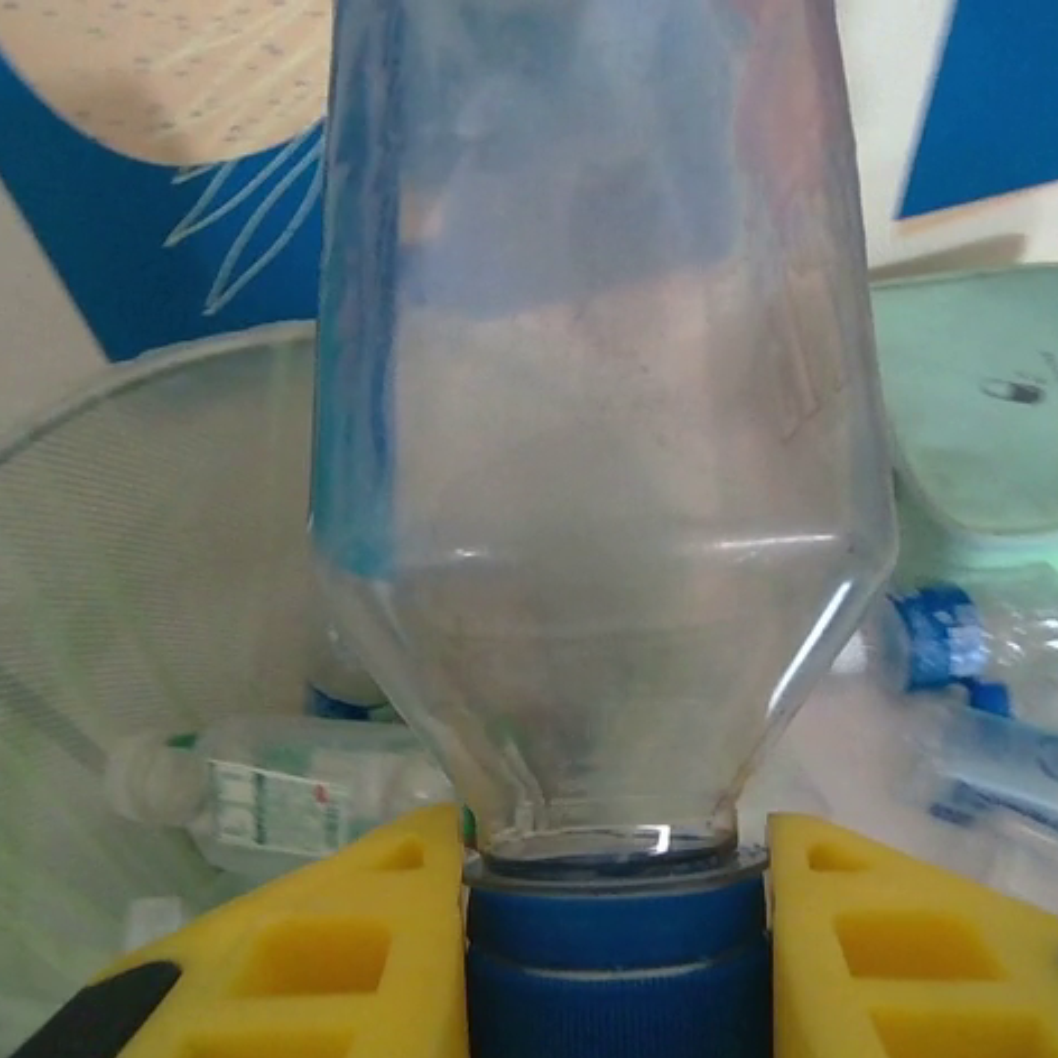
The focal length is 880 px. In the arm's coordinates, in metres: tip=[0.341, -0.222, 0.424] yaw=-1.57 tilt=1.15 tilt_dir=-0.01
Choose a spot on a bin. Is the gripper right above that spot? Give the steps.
Bin: pixel (48, 561)
Where the gripper would land: (623, 864)
Error right in the picture ≈ -0.215 m
Error up in the picture ≈ 0.174 m
Picture right, in the arm's axes = (cos(yaw), sin(yaw)) = (cos(-1.57), sin(-1.57)) = (0.001, -1.000)
Picture up, in the arm's axes = (-sin(yaw), cos(yaw)) = (1.000, 0.001)
Move = error right × picture right + error up × picture up = -0.215 × (0.001, -1.000) + 0.174 × (1.000, 0.001) = (0.174, 0.215) m
Goal = tip + move = (0.341, -0.222) + (0.174, 0.215) = (0.515, -0.007) m
Length of the move = √(0.174² + 0.215²) = 0.277 m
Lined up (within 0.02 m)? 0.277 ≥ 0.02, so no
